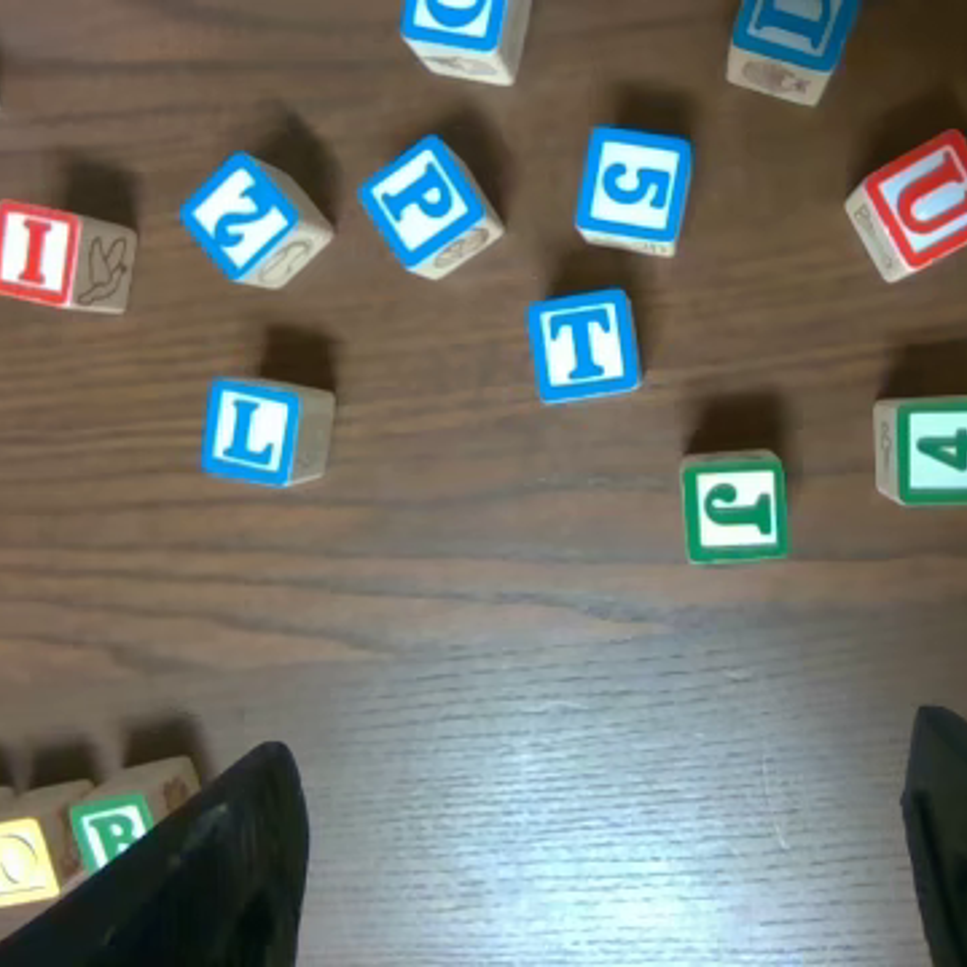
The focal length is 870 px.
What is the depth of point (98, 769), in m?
0.329
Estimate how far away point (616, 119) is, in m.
0.281
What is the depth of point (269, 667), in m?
0.316
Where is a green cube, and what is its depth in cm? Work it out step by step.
Pixel: (734, 482)
Edge pixels: (731, 456), (739, 560)
Span in pixels = √((739 - 731)² + (560 - 456)²) = 104 px
True span ≈ 3.1 cm
Distance from the camera = focal length · true span / span in pixels = 870 · 3.1 / 104 = 25.9 cm
